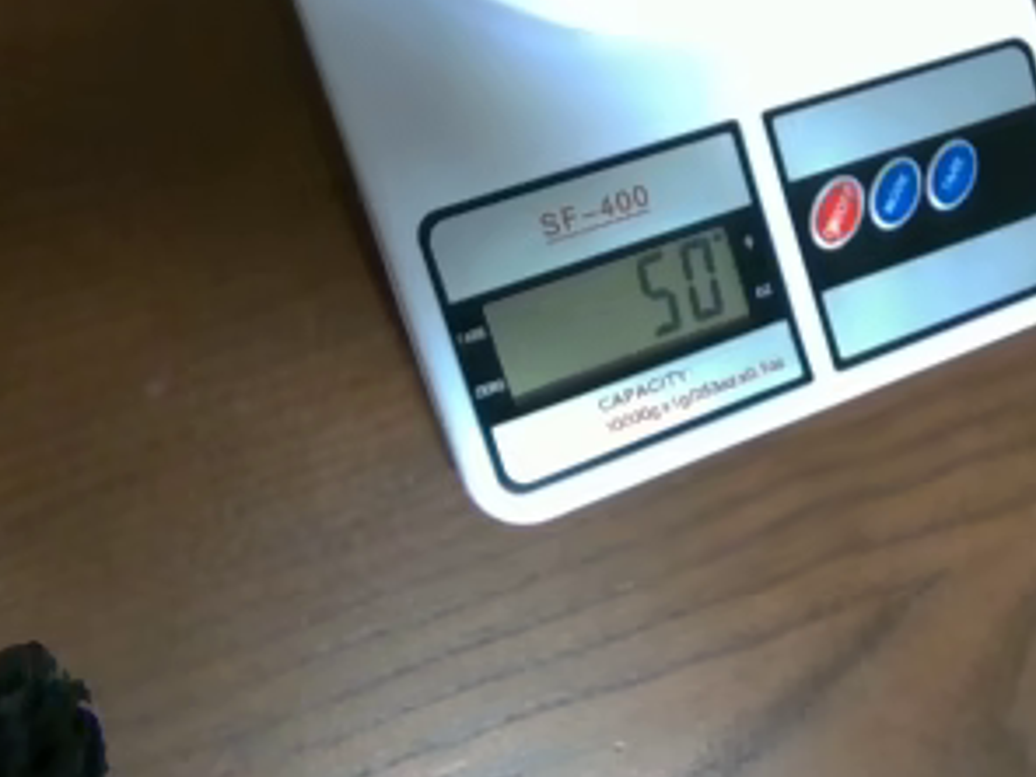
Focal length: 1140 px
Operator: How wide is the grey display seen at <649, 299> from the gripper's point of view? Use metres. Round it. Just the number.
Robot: 0.02
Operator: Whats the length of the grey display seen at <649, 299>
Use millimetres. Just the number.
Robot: 50
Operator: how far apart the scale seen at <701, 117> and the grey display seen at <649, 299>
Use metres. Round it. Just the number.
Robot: 0.04
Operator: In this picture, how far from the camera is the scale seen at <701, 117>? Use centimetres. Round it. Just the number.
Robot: 23
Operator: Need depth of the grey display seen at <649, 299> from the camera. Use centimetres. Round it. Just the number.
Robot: 22
